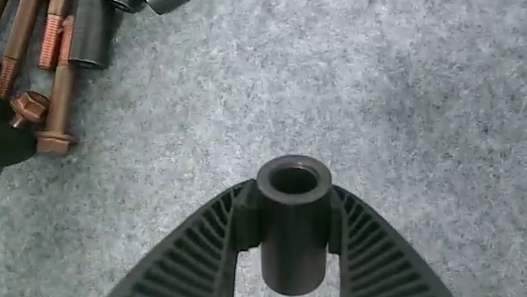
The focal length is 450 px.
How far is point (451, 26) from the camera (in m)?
0.212
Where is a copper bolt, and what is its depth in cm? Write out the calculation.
Location: (55, 141)
Opposite edges: (55, 153), (68, 17)
Size in the image = √((68 - 55)² + (153 - 17)²) = 137 px
Actual size ≈ 7.2 cm
Distance = focal length × actual size / size in the image = 450 × 7.2 / 137 = 23.6 cm
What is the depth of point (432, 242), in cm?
19.8
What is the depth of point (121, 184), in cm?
22.6
